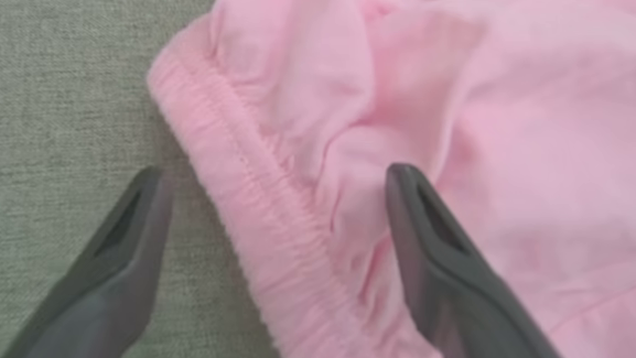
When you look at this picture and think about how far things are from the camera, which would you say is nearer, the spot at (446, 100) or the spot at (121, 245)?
The spot at (121, 245) sits closer.

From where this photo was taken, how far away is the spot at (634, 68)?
0.165 m, roughly.

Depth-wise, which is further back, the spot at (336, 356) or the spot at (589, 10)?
Looks like the spot at (589, 10).

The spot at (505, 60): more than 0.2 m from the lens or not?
No

